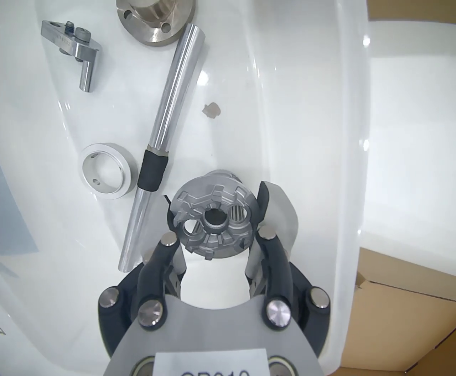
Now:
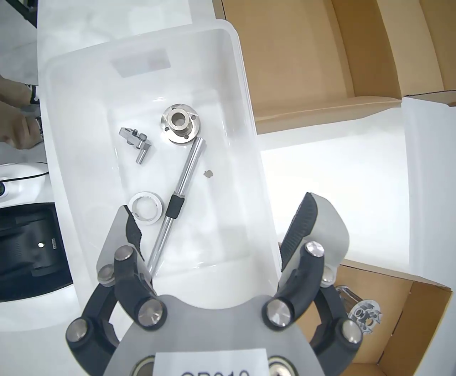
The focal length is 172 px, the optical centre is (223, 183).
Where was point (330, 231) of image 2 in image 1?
moved
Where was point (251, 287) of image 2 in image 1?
hidden
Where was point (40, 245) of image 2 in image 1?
hidden
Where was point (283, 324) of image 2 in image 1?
on the gripper
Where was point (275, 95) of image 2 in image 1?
out of view
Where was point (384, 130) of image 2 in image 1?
out of view
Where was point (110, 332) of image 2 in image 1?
on the gripper
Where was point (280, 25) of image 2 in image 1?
out of view
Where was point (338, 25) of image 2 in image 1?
out of view
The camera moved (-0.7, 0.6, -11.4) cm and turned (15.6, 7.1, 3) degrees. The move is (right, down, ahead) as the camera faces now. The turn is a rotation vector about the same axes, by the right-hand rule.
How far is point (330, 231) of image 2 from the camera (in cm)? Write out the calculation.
Same point in image 1: it moved, so can't triangulate
Depth by eye: about 8.1 cm
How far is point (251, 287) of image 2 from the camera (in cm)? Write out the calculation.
Same point in image 1: hidden, so can't triangulate
Depth by eye: about 26.7 cm
